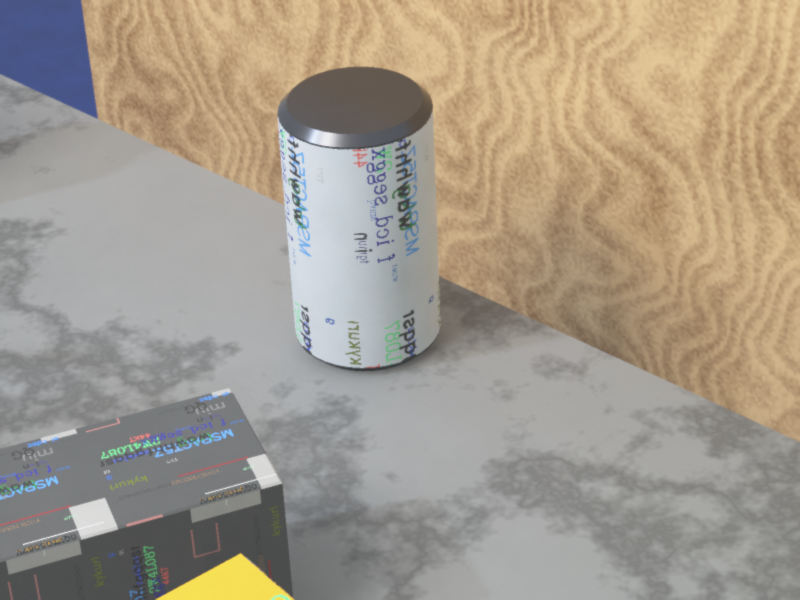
### The surface at (423, 205) vs the surface at (264, 555): how much deeper into the scene is the first, in inches? A rough figure will do.
5 inches

### Say whether the can at (361, 216) is located less than 49 inches from the camera that shot this. (yes/no)
Yes

### What is the Euclidean distance between the surface at (18, 434) and the can at (361, 216), in inches? A rough figure will do.
7 inches

### How far is the surface at (18, 434) beyond the surface at (217, 520) as seen from the camera, in inches? A rough figure will do.
6 inches

### The surface at (182, 397) closer than 82 inches to the lens? (yes/no)
Yes

### From where this photo was taken, how far away is the surface at (770, 423), in inches? A rough figure will do.
39 inches

